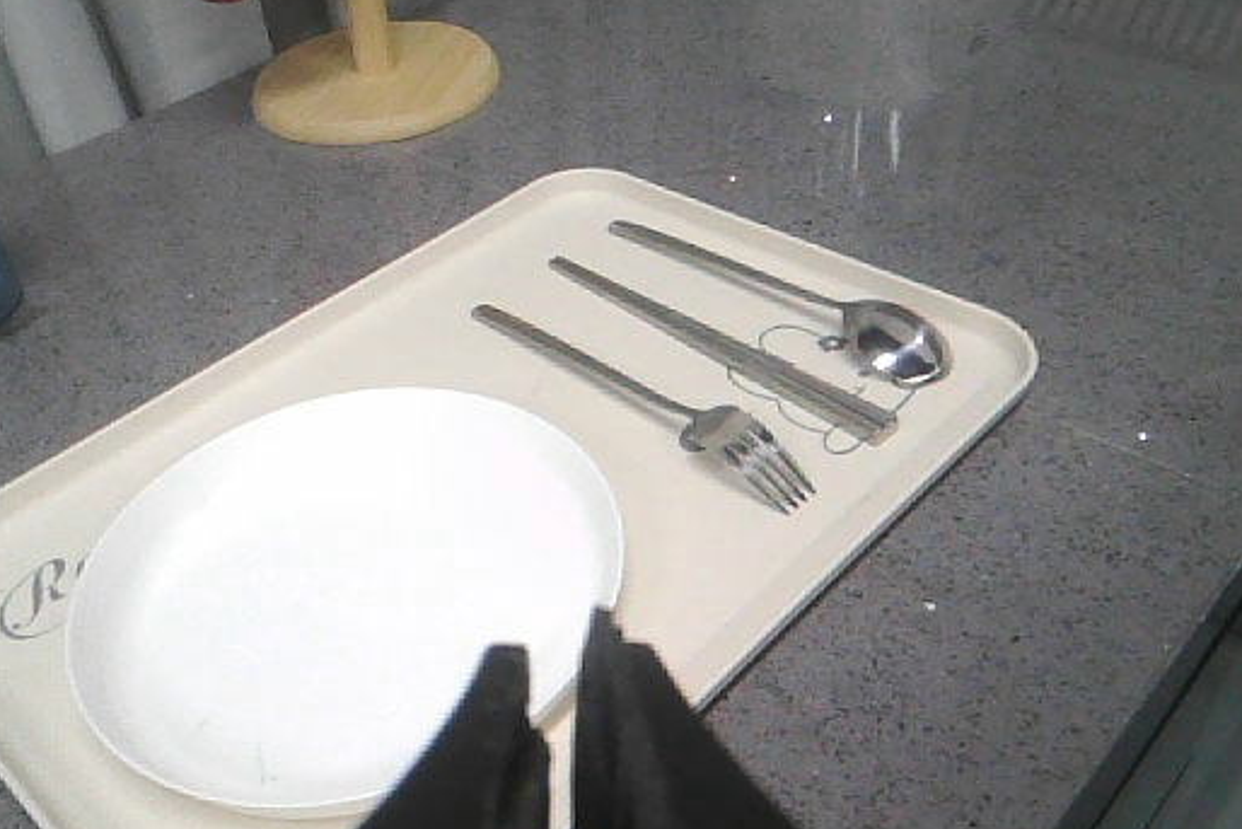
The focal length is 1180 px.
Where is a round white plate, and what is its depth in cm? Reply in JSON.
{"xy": [288, 612], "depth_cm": 40.5}
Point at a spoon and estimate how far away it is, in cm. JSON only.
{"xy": [890, 339], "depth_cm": 47.4}
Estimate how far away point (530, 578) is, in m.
0.404
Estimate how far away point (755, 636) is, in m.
0.378
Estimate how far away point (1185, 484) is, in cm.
40.9
